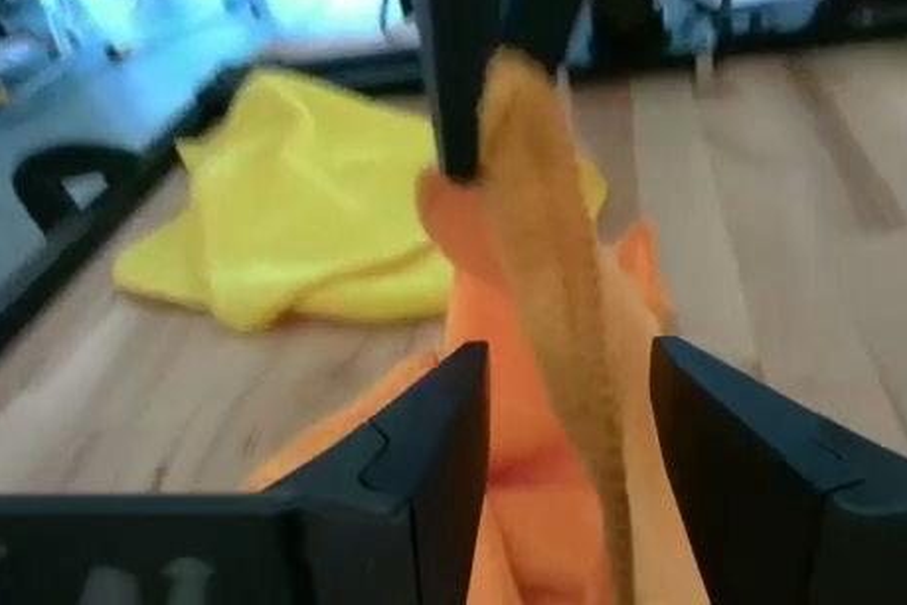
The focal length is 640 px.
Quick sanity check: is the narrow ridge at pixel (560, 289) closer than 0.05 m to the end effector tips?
Yes
